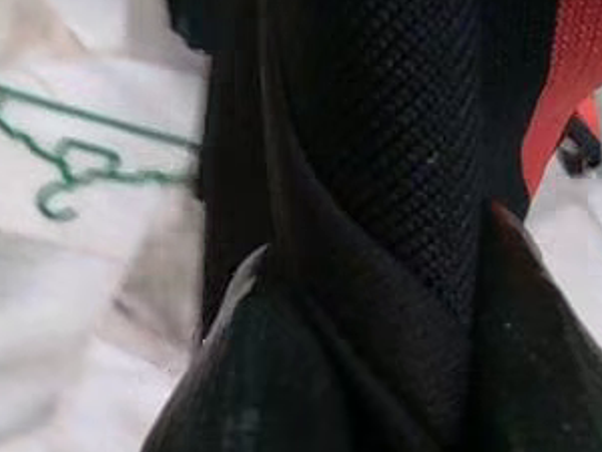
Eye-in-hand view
- In this picture, how far from the camera is the point at (510, 364)?
- 6.1 cm
- In this picture, how far from the camera is the point at (364, 13)?
- 6.4 cm
- In this picture, how far from the camera is the point at (386, 380)?
- 6.2 cm
- In this picture, how far from the camera is the point at (382, 79)?
- 6.4 cm
- In this picture, how far from the camera is the point at (392, 414)?
- 6.1 cm
- In this picture, how far from the camera is the point at (386, 19)?
- 6.4 cm
- What distance is the point at (47, 282) from the camera at?
- 91.4 cm
- Estimate the true distance between the point at (392, 414) and the point at (382, 79).
- 2.6 cm
